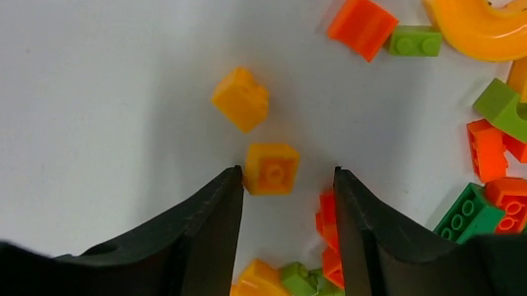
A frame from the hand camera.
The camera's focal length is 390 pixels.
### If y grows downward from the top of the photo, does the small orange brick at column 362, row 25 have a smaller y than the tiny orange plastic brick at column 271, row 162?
yes

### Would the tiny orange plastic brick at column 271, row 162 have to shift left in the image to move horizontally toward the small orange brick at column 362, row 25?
no

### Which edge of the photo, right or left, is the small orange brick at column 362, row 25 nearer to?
right

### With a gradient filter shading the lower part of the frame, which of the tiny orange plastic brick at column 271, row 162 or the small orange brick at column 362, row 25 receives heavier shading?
the tiny orange plastic brick

